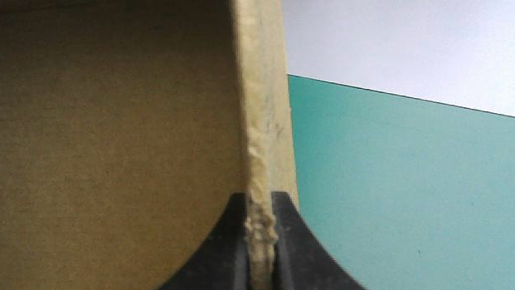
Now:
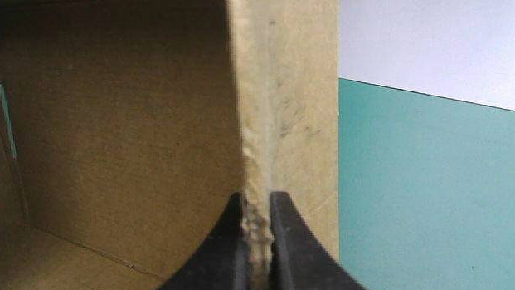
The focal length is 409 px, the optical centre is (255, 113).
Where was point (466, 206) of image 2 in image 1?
[416, 196]
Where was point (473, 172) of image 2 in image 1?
[423, 164]
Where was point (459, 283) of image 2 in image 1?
[409, 267]
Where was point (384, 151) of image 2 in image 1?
[343, 146]
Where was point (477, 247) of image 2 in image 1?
[425, 233]
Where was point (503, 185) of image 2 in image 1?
[450, 176]
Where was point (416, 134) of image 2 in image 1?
[373, 129]
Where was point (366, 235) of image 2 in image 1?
[325, 225]
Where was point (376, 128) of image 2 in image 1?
[336, 124]
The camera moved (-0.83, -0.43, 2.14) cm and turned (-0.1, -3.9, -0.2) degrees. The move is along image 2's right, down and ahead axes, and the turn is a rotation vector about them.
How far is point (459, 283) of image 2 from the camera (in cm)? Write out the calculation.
Match in image 1: (409, 267)
Lens distortion: small
Without the rotation = (409, 267) rotated by (0.1, 3.9, 0.2) degrees = (441, 271)
Parallax in x = 441 - 459 = -18 px
Pixels from centre = 441 - 255 = 186 px
Depth = (focal length · move right - pixels from centre · move ahead) / parallax = (409 · (-0.83) - 186 · 2.14) / (-18) = (-339.47 - 398.04) / (-18) = -737.51 / (-18) = 41.0 cm
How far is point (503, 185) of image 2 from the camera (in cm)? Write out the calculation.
Match in image 1: (450, 176)
Lens distortion: small
Without the rotation = (450, 176) rotated by (0.1, 3.9, 0.2) degrees = (485, 178)
Parallax in x = 485 - 503 = -18 px
Pixels from centre = 485 - 255 = 230 px
Depth = (focal length · move right - pixels from centre · move ahead) / parallax = (409 · (-0.83) - 230 · 2.14) / (-18) = (-339.47 - 492.2) / (-18) = -831.67 / (-18) = 46.2 cm
